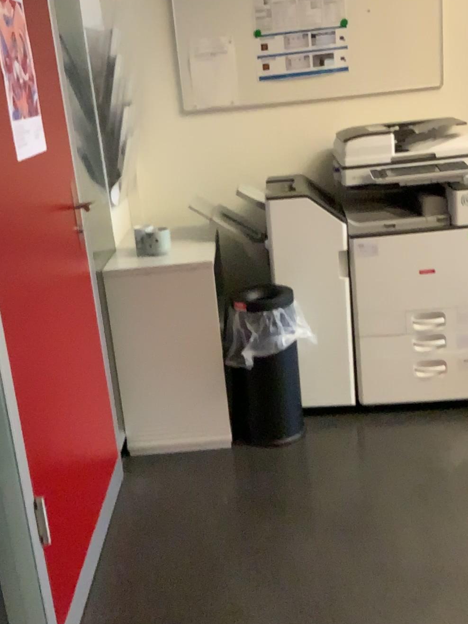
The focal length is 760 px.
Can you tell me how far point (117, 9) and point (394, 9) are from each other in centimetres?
124

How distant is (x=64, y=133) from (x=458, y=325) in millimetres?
1714

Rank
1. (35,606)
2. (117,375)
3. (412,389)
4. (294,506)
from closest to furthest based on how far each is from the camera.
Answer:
(35,606) < (294,506) < (117,375) < (412,389)

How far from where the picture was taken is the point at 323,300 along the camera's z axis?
10.1 ft

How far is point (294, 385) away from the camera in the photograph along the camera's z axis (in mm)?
3014

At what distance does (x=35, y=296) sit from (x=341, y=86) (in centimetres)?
200

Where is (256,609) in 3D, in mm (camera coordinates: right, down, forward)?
(60, 815, 2123)

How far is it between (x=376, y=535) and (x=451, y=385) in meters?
0.96

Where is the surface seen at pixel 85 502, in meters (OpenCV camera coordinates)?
(-0.44, 0.56, 2.26)

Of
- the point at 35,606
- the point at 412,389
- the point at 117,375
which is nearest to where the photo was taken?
the point at 35,606

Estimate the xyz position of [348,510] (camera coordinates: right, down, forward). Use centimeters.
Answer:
(38, 65, 254)

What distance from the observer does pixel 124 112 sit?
11.4 ft

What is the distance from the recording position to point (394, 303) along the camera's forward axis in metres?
3.06

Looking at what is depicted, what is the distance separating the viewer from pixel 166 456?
3.03 m

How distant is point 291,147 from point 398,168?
591 millimetres

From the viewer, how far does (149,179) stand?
3.60 m

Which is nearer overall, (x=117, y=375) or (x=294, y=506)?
(x=294, y=506)

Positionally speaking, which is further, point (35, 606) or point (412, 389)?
point (412, 389)

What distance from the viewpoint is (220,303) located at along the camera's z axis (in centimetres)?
329

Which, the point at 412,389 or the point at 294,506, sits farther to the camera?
the point at 412,389

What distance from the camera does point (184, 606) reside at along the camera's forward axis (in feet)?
7.08

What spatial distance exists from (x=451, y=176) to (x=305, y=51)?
0.91 m

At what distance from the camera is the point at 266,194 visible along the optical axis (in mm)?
3382
